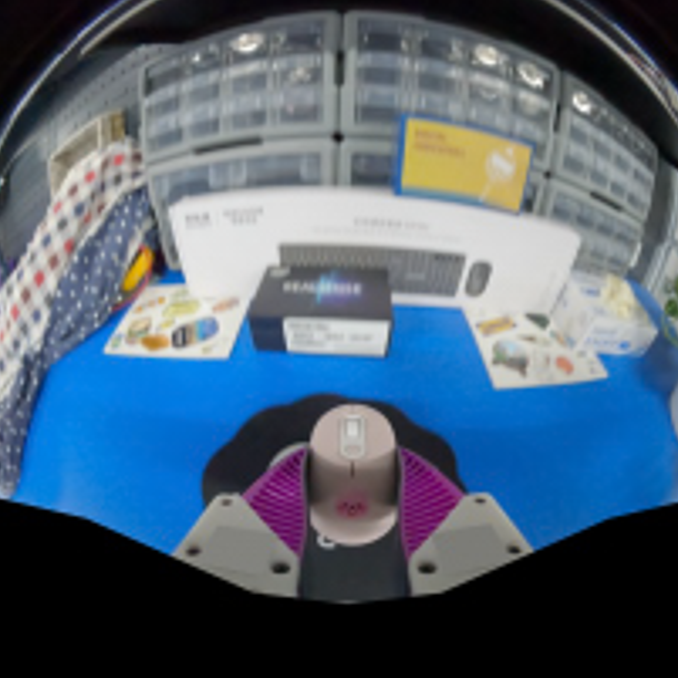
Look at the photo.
What's the camera depth reading for the spot at <291, 548>? Report lengths in inches. Answer in a sentence.
That's 2.8 inches.

From where this photo was taken, how far away is the spot at <379, 399>? Report lengths in inches. Tell me briefly.
10.9 inches from the camera.

Does the spot at <200, 288> or the spot at <460, 109> sit farther from the camera? Answer in a sentence.
The spot at <200, 288>, it's more distant.

In terms of depth, which comes first from the camera: the spot at <146, 349> or the spot at <524, 521>? Tell me briefly.
The spot at <524, 521>, it seems.

Estimate, in the real 3D scene, the distance from the spot at <379, 399> to the spot at <484, 365>. Report lengths in inches. Tell me briefly.
Estimated: 5.2 inches.

How far does the camera sit from the spot at <484, 365>? Report lengths in inches. Tell me briefly.
Somewhere near 12.0 inches.

